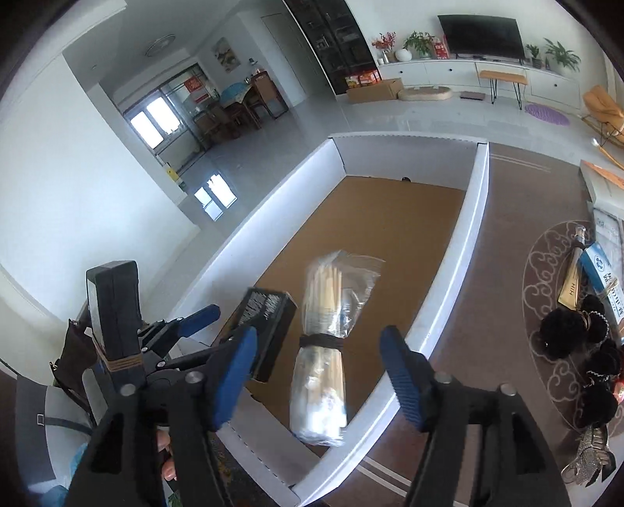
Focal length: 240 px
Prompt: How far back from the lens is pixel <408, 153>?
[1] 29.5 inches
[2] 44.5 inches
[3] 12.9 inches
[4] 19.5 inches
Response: [3] 12.9 inches

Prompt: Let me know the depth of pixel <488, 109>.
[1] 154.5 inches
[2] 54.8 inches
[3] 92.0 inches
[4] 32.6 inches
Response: [2] 54.8 inches

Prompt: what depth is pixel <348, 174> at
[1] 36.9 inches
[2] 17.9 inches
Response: [2] 17.9 inches

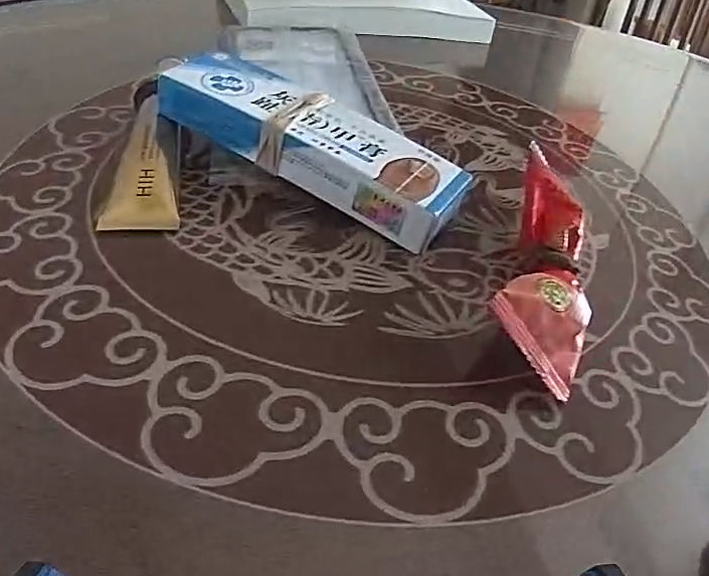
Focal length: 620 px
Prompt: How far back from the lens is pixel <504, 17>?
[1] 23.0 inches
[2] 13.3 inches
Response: [1] 23.0 inches

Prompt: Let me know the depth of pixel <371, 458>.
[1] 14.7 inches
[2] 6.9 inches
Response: [2] 6.9 inches

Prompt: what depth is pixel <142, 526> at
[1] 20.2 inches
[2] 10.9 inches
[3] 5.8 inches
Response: [3] 5.8 inches

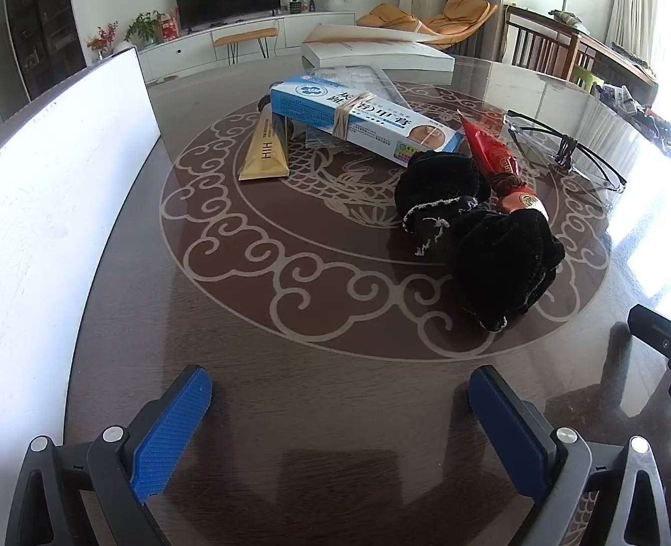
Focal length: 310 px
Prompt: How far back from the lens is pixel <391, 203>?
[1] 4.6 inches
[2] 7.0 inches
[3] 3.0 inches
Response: [2] 7.0 inches

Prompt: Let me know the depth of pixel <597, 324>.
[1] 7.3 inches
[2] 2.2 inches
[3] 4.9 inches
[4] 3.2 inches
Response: [3] 4.9 inches

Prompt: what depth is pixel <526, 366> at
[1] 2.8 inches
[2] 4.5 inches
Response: [2] 4.5 inches

